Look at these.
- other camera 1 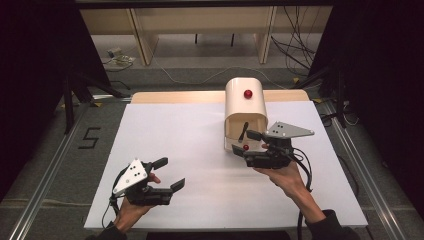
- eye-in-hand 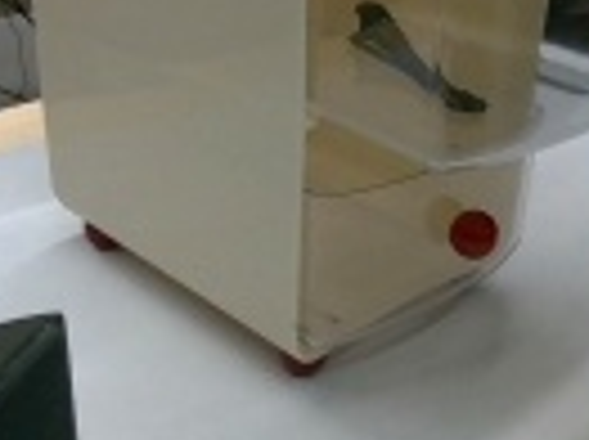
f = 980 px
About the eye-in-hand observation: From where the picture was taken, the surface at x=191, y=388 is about 349 millimeters away.
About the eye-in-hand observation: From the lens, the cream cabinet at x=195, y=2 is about 317 millimeters away.
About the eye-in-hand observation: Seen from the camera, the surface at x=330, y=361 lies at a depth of 364 millimeters.
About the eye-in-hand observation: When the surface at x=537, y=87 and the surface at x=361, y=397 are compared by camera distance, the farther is the surface at x=361, y=397.
